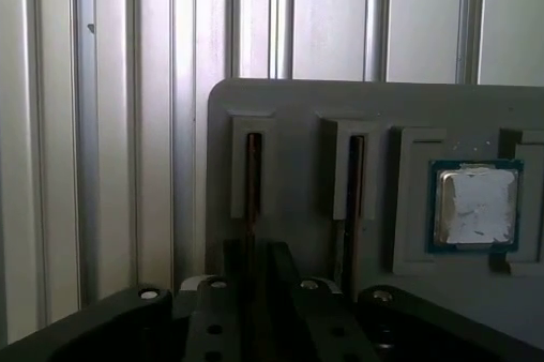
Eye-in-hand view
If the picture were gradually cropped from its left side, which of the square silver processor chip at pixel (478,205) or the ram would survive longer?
The square silver processor chip.
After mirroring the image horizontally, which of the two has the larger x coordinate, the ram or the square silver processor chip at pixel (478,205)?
The ram.
